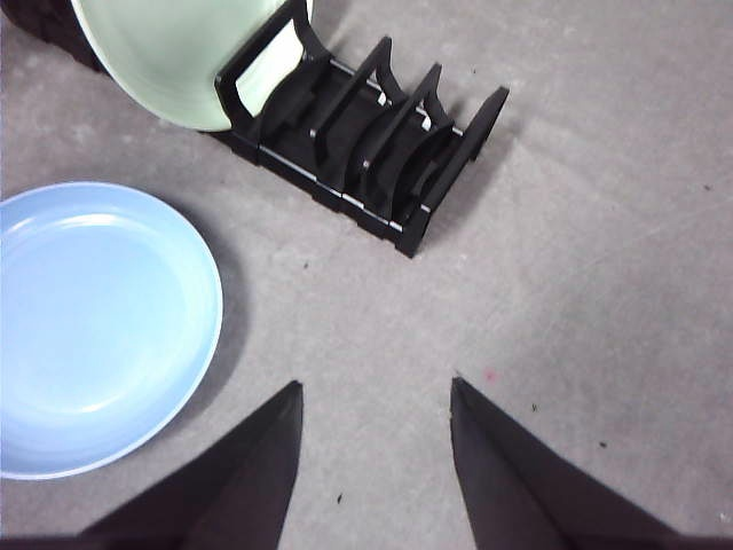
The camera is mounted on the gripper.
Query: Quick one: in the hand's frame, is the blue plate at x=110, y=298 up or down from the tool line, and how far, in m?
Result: Down 0.08 metres.
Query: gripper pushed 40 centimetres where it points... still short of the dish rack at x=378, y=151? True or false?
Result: False.
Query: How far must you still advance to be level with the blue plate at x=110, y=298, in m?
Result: 0.23 metres.
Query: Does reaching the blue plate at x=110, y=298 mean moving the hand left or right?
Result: Left.
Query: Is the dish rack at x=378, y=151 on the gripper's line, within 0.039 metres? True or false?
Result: True.
